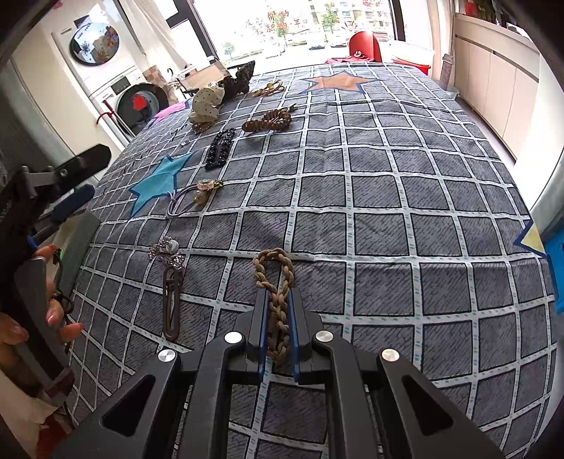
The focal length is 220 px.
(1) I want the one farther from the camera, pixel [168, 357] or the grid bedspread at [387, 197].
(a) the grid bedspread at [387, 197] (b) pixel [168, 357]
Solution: a
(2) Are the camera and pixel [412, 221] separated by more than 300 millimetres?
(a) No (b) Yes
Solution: a
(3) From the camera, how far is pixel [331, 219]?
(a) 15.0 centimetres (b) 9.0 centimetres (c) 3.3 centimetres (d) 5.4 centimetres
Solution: a
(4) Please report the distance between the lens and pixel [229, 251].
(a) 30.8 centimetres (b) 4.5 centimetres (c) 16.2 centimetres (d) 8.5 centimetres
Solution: c
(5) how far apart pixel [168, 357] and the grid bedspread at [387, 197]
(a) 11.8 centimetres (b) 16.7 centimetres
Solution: b
